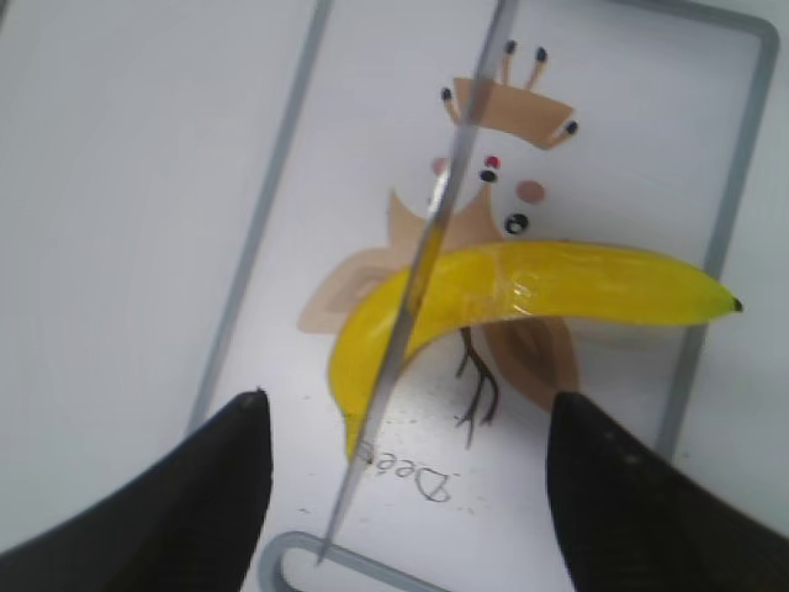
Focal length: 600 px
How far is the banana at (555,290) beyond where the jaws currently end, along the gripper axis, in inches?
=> 5.5 in
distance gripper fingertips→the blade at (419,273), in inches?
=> 5.9 in
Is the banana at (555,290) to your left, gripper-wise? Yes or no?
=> no
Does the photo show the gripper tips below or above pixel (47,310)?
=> below
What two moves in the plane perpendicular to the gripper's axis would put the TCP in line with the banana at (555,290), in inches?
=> right 2.5 in, then down 0.9 in
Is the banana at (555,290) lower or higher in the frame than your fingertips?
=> higher
